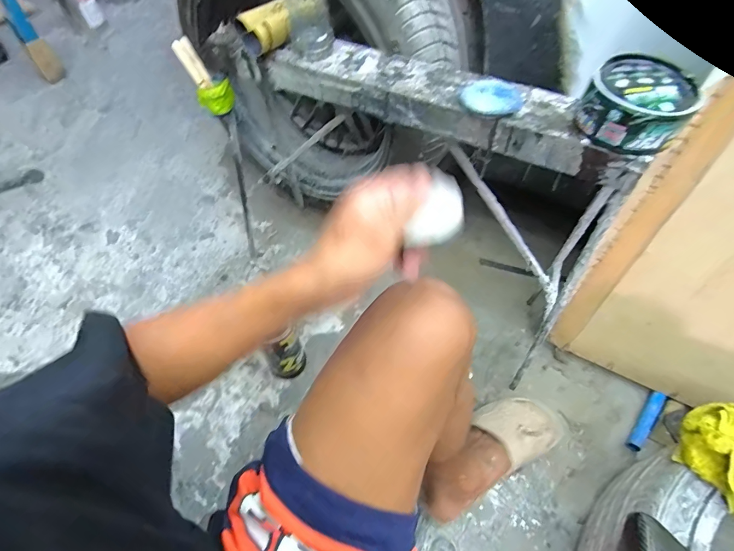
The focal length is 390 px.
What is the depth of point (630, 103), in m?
0.45
